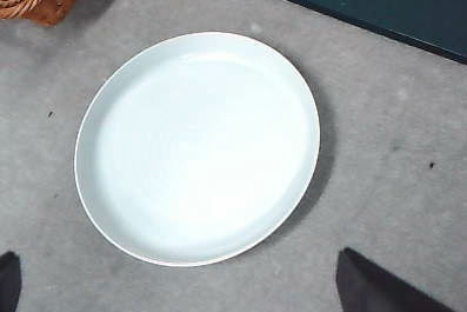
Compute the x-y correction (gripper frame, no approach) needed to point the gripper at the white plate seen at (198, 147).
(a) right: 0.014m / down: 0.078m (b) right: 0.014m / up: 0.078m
a
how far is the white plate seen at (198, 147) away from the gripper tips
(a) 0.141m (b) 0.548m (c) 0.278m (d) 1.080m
c
